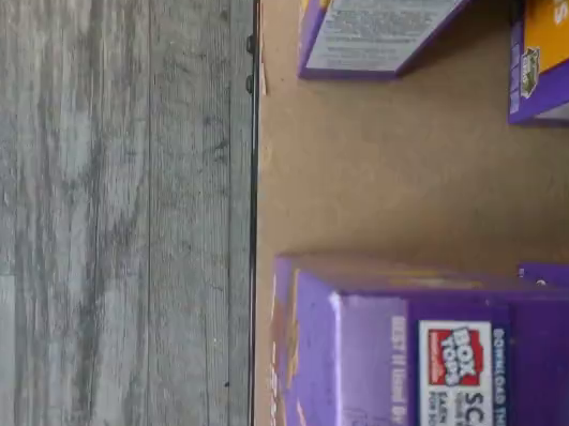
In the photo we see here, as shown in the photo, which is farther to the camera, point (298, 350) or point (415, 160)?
point (415, 160)

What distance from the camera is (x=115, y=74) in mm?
380

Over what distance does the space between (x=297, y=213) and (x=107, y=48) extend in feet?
0.52

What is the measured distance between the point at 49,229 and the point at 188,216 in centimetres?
8.0

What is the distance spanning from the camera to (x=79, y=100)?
37.8 centimetres

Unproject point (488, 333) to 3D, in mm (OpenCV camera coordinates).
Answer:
(36, 21, 113)

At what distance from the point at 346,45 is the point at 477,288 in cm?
16.0

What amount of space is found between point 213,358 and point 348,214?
0.422ft

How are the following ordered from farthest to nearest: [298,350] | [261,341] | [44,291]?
[44,291] > [261,341] > [298,350]

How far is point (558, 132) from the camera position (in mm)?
322

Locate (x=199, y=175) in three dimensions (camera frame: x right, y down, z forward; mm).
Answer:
(-50, -22, 382)

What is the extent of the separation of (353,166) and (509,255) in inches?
3.48

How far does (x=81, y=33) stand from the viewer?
37.9cm

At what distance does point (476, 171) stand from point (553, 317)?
8.41 inches

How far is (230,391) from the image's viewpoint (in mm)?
380

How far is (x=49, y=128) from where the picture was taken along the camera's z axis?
0.38 meters

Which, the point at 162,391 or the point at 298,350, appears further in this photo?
the point at 162,391

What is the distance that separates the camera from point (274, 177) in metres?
0.32

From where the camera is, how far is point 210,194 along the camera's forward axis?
382mm

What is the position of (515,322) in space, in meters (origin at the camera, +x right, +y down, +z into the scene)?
(0.041, 0.019, 0.114)

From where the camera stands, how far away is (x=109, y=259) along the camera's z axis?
37.7 centimetres

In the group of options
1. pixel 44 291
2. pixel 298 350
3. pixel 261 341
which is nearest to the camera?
pixel 298 350

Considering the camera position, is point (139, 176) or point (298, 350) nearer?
point (298, 350)
